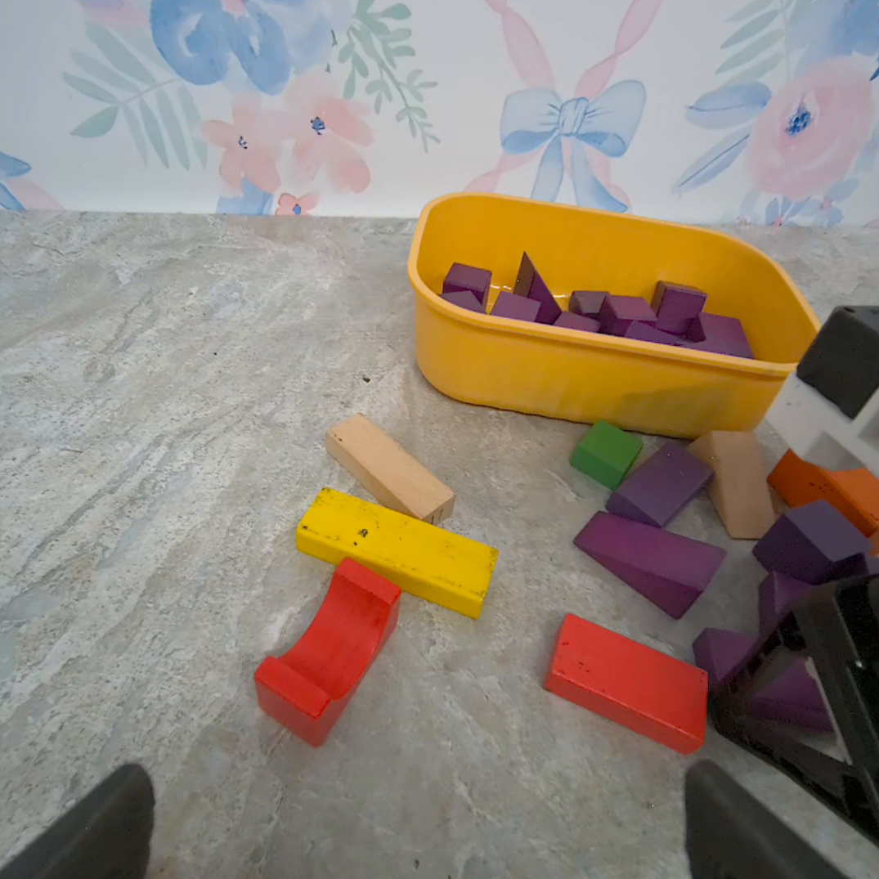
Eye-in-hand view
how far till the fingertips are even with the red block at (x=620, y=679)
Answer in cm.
9.9 centimeters
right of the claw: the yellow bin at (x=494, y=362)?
Yes
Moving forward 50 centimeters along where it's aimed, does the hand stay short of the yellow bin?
No
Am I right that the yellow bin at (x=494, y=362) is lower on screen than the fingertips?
No
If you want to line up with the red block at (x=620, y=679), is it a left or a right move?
Right
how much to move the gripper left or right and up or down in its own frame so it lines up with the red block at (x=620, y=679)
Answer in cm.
Right: 8.0 centimeters, down: 8.2 centimeters
